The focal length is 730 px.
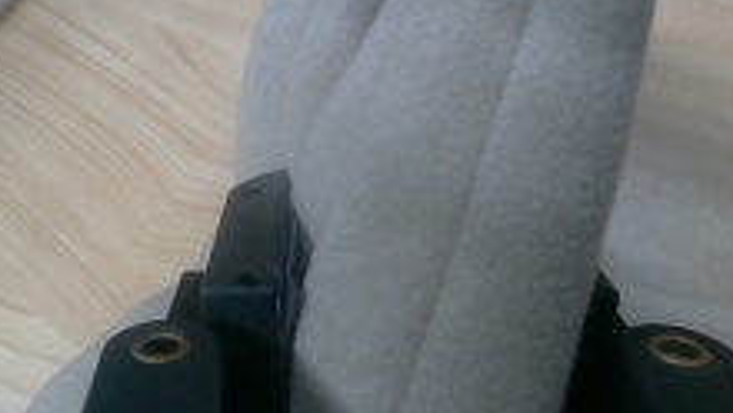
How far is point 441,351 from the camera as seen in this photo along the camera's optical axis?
0.231 feet

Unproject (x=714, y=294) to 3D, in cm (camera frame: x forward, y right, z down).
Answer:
(15.4, 7.1, 1.8)

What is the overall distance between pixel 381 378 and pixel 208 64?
17.0 centimetres

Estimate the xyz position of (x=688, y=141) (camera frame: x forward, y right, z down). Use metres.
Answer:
(0.171, 0.073, -0.015)

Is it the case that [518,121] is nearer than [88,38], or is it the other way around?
[518,121]

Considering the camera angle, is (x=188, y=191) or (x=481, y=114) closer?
(x=481, y=114)

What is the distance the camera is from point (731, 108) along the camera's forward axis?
0.566 feet

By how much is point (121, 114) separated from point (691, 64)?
0.16 m

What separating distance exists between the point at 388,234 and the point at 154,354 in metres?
0.03

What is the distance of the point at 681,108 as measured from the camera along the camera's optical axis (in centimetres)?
17.6

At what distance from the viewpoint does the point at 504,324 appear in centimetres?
6.9

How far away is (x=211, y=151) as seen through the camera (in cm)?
20.6

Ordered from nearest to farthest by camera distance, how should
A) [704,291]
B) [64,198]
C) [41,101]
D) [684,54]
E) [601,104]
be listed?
[601,104] < [704,291] < [684,54] < [64,198] < [41,101]

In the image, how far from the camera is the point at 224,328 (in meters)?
0.08

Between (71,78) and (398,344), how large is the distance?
20.2 centimetres

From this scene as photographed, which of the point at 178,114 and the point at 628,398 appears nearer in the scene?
the point at 628,398

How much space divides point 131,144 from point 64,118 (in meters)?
0.03

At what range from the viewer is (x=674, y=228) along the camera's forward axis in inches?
6.39

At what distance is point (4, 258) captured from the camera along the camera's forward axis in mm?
207

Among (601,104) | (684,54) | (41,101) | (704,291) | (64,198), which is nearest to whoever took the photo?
(601,104)

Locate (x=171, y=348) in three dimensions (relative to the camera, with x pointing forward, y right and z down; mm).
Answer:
(74, -20, 15)

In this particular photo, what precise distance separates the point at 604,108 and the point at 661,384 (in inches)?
1.07

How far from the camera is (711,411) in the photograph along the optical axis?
2.65 inches
